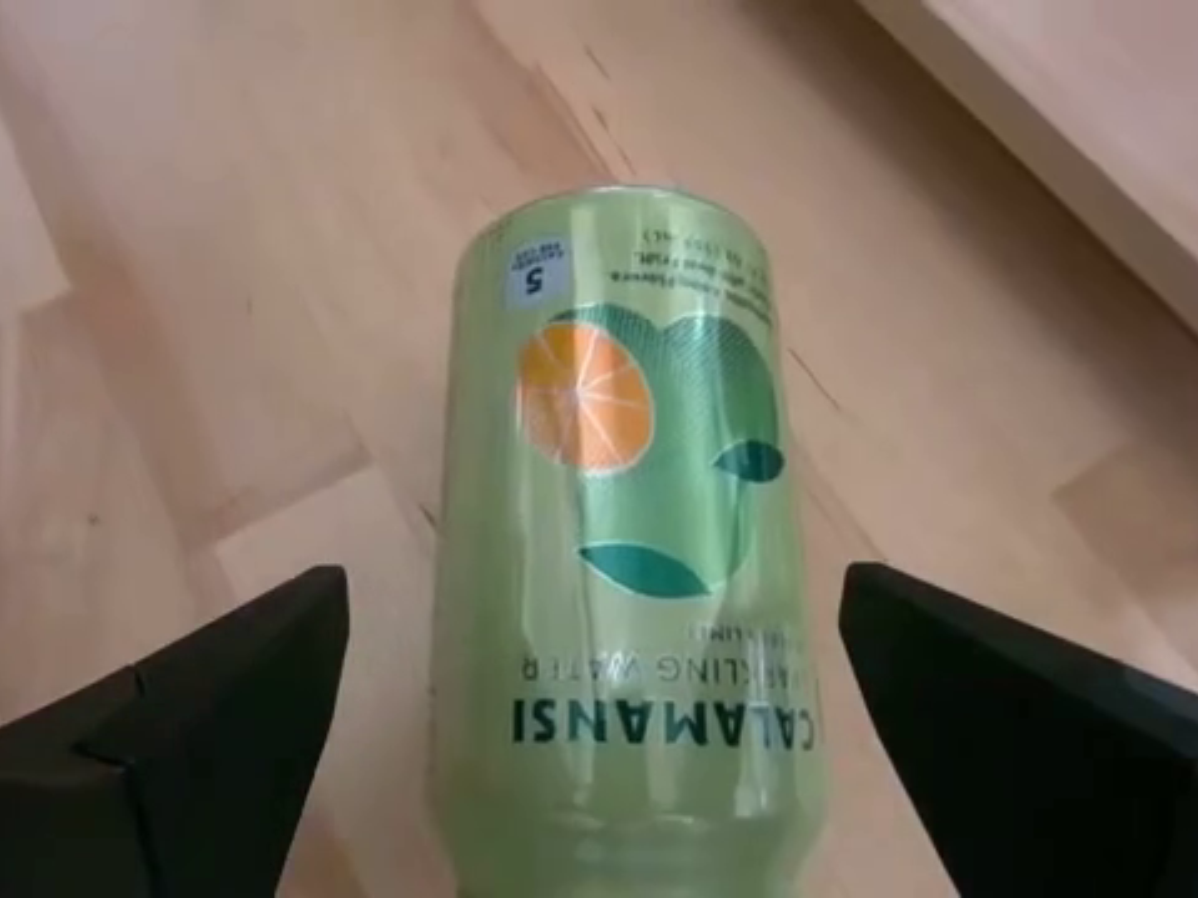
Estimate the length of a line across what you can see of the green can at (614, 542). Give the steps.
Actual span ≈ 5.3 cm
Edges: (440, 542), (797, 542)
Span in pixels = 797 − 440 = 357 px
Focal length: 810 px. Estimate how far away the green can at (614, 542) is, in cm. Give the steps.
Depth = focal length × actual span / span in pixels = 810 × 5.3 / 357 = 12.0 cm
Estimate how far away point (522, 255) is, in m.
0.133
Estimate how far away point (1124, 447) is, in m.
0.198
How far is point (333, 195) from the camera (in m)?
0.216
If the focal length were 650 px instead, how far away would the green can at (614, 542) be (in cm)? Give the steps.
Depth = focal length × actual span / span in pixels = 650 × 5.3 / 357 = 9.6 cm
